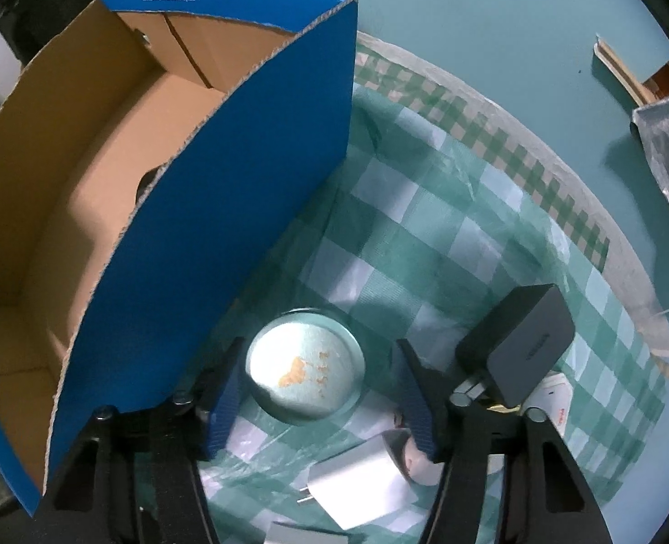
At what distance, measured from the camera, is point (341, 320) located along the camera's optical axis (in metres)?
0.15

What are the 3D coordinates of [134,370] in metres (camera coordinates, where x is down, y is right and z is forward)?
(0.039, -0.079, 0.085)

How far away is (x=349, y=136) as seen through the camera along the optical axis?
0.16 metres

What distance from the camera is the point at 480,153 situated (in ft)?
1.66

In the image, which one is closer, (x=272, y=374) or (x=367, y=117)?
(x=272, y=374)

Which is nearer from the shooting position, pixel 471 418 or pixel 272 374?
pixel 471 418

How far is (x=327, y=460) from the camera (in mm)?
143

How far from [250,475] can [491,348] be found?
0.16 metres

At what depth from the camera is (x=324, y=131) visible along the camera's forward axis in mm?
108

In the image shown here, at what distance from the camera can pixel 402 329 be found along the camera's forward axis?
154 millimetres

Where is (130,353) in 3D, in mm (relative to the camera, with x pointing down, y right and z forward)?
(29, -71, 76)

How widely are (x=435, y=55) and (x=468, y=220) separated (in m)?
0.55

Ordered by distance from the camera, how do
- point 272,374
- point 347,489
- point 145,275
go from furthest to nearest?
point 347,489 > point 272,374 > point 145,275

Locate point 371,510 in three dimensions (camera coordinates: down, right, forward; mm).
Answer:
(137, 24, 117)

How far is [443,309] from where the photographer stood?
0.15 metres

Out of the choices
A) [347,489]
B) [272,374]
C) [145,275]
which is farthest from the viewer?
[347,489]

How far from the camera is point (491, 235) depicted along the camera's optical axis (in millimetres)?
158

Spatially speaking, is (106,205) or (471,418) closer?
(471,418)

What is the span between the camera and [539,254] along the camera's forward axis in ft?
0.52

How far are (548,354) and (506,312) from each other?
0.120 ft

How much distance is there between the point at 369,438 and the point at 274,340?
0.10 metres

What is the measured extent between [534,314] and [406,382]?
0.270ft

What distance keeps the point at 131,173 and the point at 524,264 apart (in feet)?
0.95
